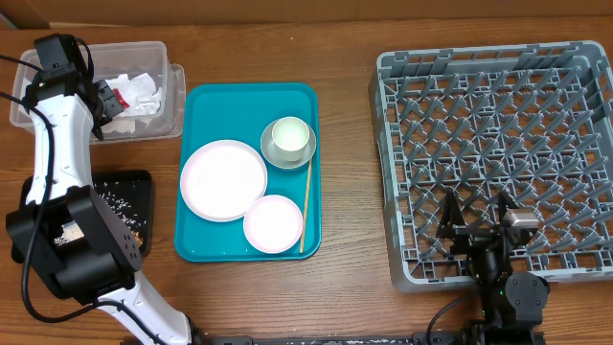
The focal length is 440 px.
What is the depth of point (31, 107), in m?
0.575
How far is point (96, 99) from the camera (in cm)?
63.3
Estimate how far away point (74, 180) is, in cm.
48.0
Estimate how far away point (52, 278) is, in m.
0.480
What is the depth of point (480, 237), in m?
0.681
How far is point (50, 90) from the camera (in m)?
0.584
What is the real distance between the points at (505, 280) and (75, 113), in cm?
61.3
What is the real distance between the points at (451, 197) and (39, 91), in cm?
63.3
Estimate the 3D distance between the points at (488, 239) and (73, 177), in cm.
58.5
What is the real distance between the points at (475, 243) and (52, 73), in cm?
68.6
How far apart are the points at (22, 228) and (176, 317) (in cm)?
28.8
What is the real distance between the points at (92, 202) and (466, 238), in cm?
52.8
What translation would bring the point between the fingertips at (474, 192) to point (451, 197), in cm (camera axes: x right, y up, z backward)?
-4.7, -0.8, 2.4
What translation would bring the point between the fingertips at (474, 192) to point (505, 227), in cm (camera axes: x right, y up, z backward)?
5.1, -6.0, 0.4
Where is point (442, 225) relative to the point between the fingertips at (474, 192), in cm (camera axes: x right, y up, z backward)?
-5.8, -5.6, 1.3
